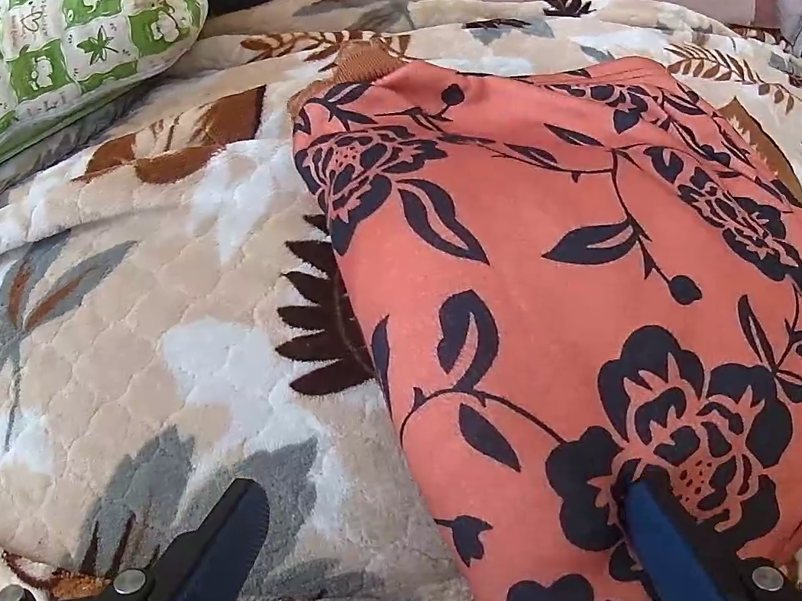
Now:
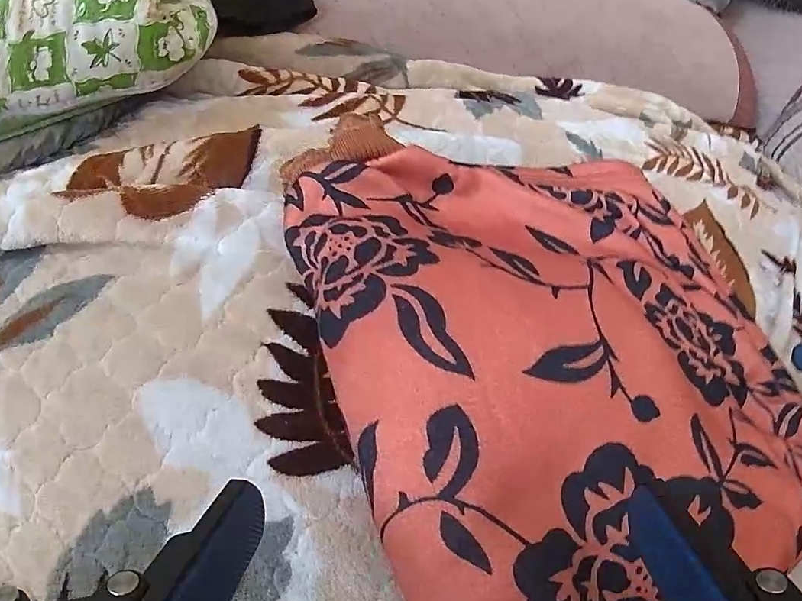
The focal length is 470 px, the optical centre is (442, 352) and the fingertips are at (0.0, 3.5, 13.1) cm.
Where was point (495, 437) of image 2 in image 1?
[516, 323]
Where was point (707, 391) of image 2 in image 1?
[761, 267]
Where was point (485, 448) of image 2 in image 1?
[505, 335]
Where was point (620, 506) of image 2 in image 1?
[664, 397]
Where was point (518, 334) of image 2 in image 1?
[536, 218]
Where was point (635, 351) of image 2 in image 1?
[669, 230]
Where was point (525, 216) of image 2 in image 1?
[542, 116]
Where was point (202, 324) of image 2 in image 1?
[221, 268]
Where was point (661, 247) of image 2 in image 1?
[693, 137]
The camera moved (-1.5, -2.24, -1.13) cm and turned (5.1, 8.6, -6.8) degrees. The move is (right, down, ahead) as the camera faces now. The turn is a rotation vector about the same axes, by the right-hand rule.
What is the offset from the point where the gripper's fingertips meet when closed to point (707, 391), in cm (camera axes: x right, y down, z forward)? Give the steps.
Match in image 1: (761, 267)
Lens distortion: too large to triangulate
Depth: about 17.2 cm
Right of the camera: about 11.0 cm
Down from the camera: about 1.6 cm
Offset = (right, down, depth) - fingertips = (11.0, 1.6, 17.2) - (0.0, 3.5, 13.1) = (11.0, -1.9, 4.1) cm
Would closing now pinch that exact spot? no
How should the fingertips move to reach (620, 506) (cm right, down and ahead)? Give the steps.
Match in image 1: (664, 397)
Lens distortion: too large to triangulate
Depth: about 13.3 cm
Right of the camera: about 5.5 cm
Down from the camera: about 4.8 cm
Offset = (right, down, depth) - fingertips = (5.5, 4.8, 13.3) - (0.0, 3.5, 13.1) = (5.5, 1.3, 0.2) cm
Would closing now pinch that exact spot? no
